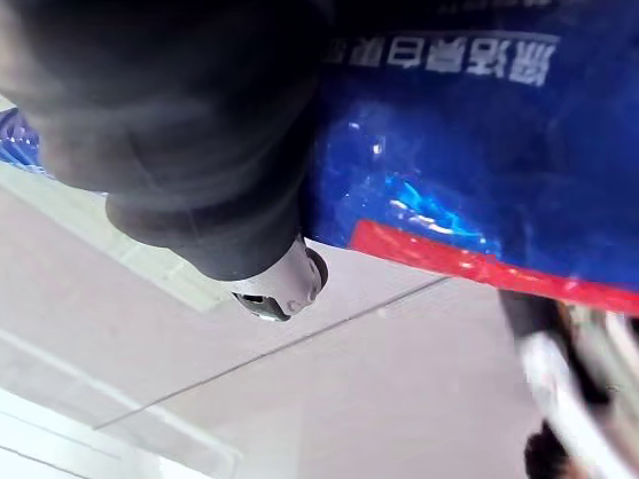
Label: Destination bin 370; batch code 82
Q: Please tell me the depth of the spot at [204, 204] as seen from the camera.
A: 6.6cm
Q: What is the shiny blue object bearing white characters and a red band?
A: It appears to be a glossy plastic product package.
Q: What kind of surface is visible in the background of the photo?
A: The background shows a pale, smooth surface with straight seams, resembling a tiled floor.
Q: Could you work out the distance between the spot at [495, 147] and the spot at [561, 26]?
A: 1.9cm
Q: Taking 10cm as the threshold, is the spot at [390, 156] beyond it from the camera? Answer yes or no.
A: no
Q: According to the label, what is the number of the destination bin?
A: The destination bin number is 370.
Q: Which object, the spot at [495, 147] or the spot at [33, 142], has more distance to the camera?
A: the spot at [33, 142]
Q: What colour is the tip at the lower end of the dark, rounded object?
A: The tip is silver.
